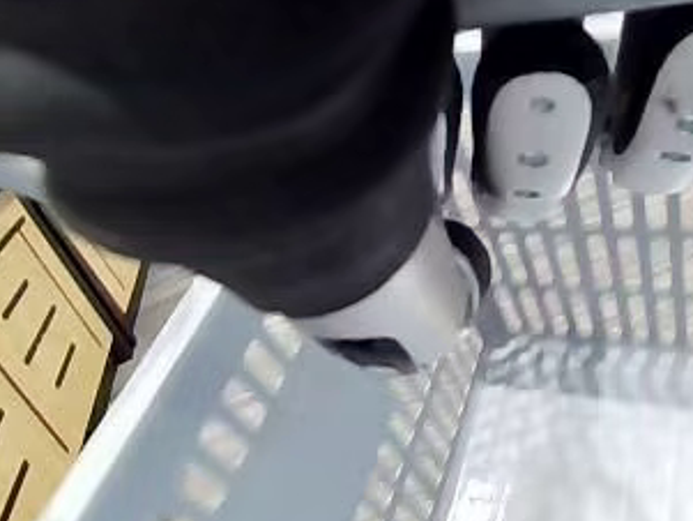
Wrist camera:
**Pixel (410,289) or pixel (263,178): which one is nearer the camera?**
pixel (263,178)

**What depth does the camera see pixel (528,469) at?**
roughly 34.5 cm

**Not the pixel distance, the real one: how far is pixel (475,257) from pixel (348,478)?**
roughly 18.4 cm

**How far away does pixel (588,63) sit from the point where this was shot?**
roughly 8.6 cm

